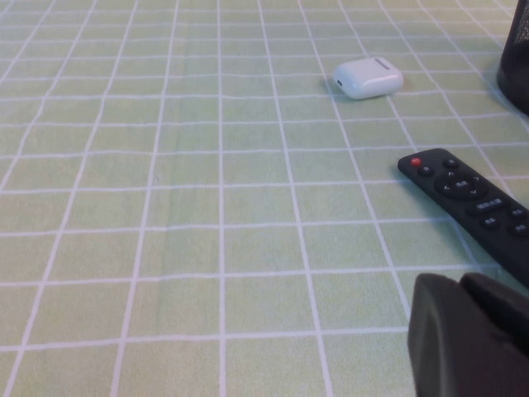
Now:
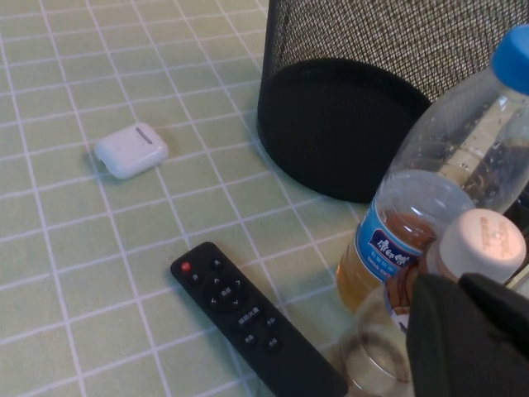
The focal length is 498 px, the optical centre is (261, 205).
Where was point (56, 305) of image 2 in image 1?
[283, 172]
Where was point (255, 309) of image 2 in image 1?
[498, 200]
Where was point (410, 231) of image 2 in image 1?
out of view
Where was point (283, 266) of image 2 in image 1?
[527, 186]
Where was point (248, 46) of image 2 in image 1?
[487, 30]
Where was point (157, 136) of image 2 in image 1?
[394, 67]
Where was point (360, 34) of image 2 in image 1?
out of view
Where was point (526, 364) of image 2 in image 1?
on the gripper
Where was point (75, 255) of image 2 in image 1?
[305, 143]
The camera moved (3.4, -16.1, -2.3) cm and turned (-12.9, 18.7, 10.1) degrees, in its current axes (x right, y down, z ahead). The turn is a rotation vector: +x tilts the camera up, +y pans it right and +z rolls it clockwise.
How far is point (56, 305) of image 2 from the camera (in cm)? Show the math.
Match in image 1: (283, 172)
Lens distortion: small
Corrected for the turn = (283, 172) rotated by (12.9, -18.7, -10.1) degrees = (97, 63)
Parallax in y = 63 - 305 = -242 px
Pixels from centre = 63 - 205 = -142 px
Depth = (focal length * move down - pixels from centre * move ahead) / parallax = (498 * (-16.1) - (-142) * (-2.3)) / (-242) = (-8017.8 - 326.6) / (-242) = -8344.4 / (-242) = 34.5 cm
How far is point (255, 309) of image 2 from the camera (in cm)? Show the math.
Match in image 1: (498, 200)
Lens distortion: small
Corrected for the turn = (498, 200) rotated by (12.9, -18.7, -10.1) degrees = (311, 65)
Parallax in y = 65 - 309 = -244 px
Pixels from centre = 65 - 205 = -140 px
Depth = (focal length * move down - pixels from centre * move ahead) / parallax = (498 * (-16.1) - (-140) * (-2.3)) / (-244) = (-8017.8 - 322) / (-244) = -8339.8 / (-244) = 34.2 cm
